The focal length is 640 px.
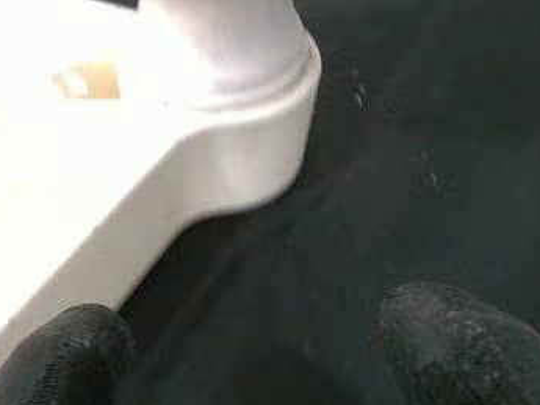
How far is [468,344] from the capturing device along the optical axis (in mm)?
77

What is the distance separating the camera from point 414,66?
0.290 meters

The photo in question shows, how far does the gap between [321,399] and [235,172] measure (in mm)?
74

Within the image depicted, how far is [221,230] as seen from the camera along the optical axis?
21.3 cm

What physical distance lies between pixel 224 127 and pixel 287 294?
0.180 ft

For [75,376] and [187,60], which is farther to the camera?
[187,60]

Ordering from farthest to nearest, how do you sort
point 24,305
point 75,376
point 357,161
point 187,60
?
point 357,161 > point 187,60 > point 24,305 > point 75,376

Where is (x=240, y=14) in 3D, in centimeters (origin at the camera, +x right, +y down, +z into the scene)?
(-0.8, -4.8, 16.9)

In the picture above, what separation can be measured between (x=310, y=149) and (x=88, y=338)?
0.171 metres

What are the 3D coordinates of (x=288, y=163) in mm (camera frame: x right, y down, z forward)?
(6, -12, 210)

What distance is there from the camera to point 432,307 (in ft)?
0.292

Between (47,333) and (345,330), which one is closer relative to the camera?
(47,333)

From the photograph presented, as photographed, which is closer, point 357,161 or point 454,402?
point 454,402

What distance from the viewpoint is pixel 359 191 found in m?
0.232

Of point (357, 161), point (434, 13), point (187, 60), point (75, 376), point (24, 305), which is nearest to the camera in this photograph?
point (75, 376)

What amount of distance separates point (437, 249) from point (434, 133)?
61mm

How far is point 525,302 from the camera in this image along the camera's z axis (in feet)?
0.665

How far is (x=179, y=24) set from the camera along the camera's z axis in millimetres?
170

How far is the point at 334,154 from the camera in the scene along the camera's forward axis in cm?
24.4

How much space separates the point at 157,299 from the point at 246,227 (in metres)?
0.041

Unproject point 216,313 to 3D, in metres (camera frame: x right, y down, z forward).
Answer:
(-0.016, 0.034, 0.191)

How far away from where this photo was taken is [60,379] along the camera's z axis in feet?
0.236
